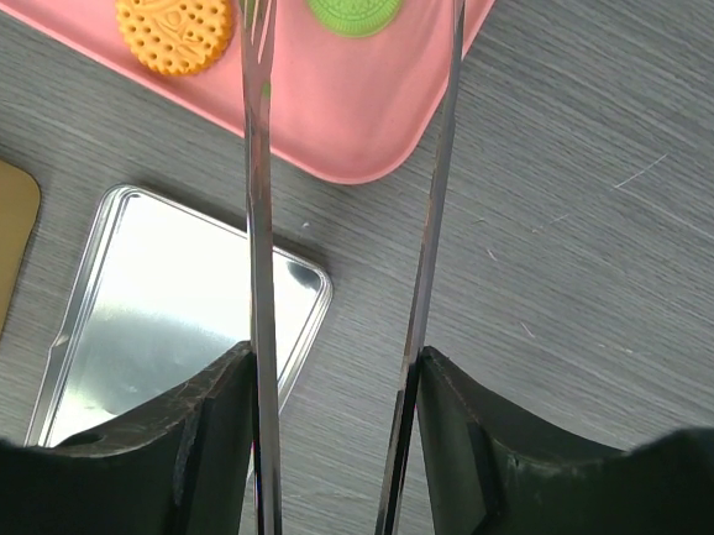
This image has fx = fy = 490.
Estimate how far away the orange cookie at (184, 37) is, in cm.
20.3
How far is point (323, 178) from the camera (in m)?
0.234
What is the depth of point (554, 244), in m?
0.245
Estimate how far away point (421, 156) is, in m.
0.231
